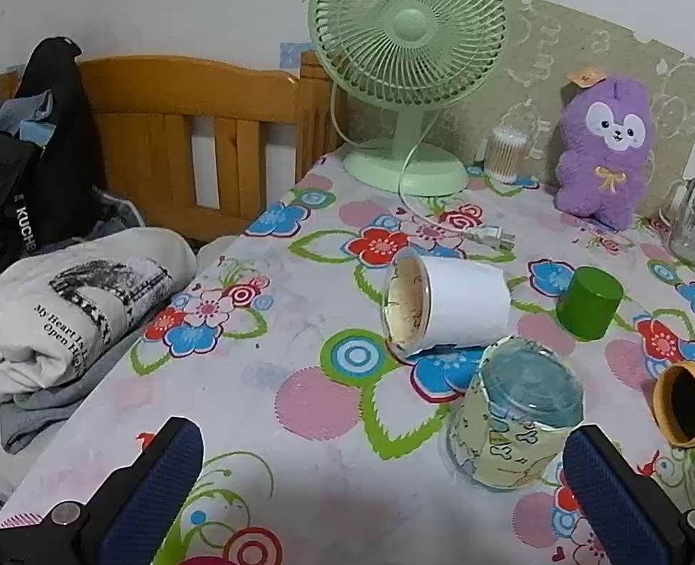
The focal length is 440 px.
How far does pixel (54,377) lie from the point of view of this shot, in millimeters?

364 millimeters

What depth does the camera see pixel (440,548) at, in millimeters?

197 millimeters

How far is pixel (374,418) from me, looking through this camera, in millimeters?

268 millimeters

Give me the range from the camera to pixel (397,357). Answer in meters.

0.312 meters

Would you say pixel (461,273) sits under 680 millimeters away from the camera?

yep

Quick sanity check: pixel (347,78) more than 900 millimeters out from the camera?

nope

